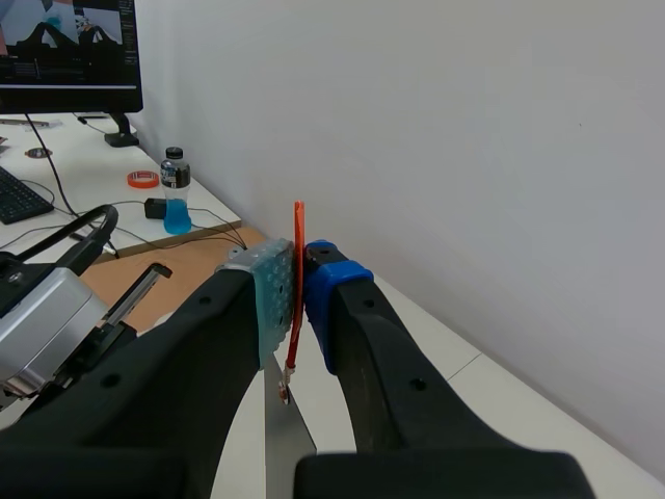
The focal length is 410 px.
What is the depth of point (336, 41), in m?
0.76
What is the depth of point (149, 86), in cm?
143.4
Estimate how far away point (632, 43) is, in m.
0.45
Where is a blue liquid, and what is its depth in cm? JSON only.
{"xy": [177, 220], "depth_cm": 105.3}
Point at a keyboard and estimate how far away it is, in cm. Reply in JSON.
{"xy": [22, 203], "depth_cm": 102.7}
